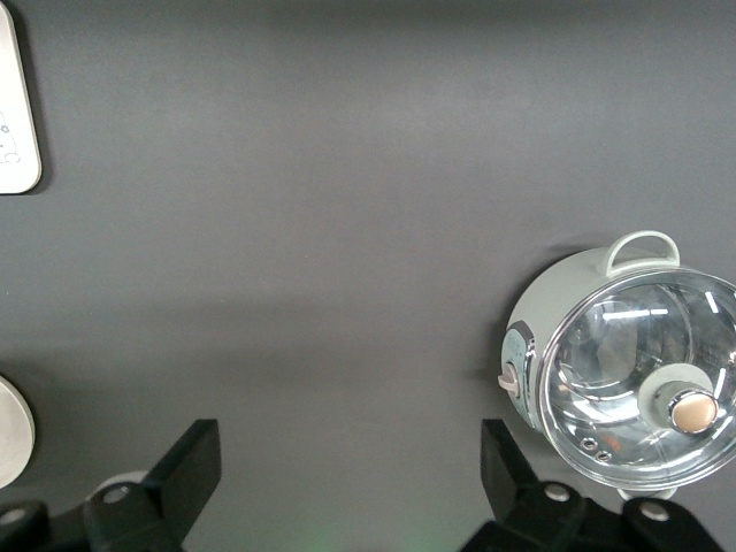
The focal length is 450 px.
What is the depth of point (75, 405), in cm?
60.0
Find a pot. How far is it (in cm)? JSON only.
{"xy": [626, 375], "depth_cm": 55.1}
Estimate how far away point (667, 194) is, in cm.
52.7
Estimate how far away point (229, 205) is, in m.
0.54
